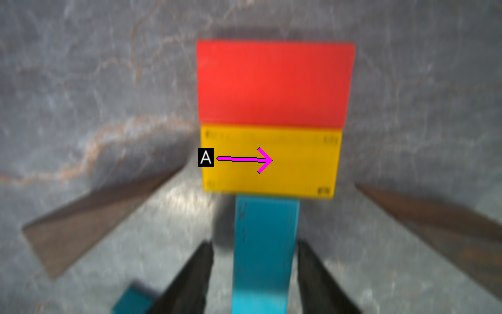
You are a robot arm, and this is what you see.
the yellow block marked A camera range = 76 millimeters
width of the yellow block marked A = 28 millimeters
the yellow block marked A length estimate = 58 millimeters
